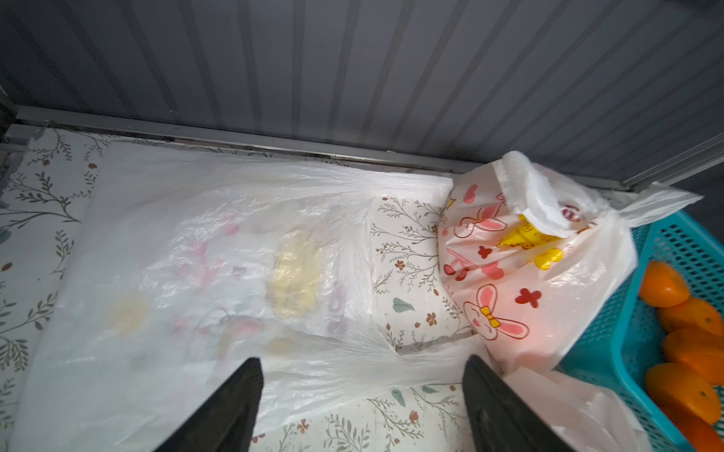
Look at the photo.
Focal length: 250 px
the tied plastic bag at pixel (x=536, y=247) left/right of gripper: right
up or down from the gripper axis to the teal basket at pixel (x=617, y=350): down
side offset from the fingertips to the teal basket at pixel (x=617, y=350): right: 286mm
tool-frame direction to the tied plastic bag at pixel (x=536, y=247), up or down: down
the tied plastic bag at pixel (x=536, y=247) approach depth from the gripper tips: 179mm
